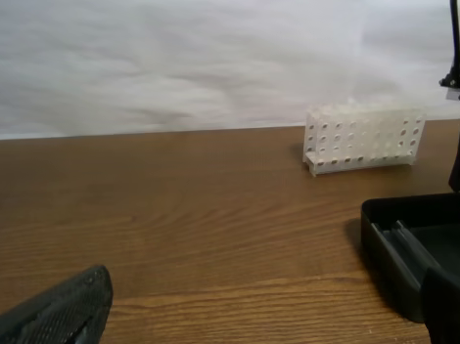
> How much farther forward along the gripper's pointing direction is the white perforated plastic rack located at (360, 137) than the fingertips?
14.9 in
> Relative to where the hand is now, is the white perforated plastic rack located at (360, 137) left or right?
right
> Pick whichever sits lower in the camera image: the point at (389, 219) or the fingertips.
the fingertips
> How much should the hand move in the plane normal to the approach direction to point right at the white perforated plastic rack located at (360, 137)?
right 5.3 in / down 3.6 in
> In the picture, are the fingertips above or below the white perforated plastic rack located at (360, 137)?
below
